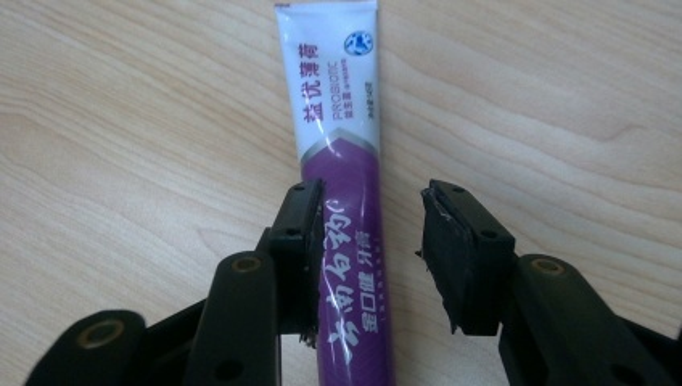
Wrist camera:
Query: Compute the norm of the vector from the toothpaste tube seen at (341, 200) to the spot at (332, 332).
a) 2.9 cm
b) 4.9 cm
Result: b
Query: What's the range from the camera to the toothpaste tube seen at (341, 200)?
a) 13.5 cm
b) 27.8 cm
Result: a
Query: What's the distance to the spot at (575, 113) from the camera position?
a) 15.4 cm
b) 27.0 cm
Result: a
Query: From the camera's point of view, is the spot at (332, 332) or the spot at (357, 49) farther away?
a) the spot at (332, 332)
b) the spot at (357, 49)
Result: b
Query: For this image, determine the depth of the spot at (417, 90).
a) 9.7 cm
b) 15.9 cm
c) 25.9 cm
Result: b
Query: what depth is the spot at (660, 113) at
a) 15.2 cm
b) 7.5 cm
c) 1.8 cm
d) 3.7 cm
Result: a
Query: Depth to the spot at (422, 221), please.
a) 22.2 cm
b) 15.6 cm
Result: b
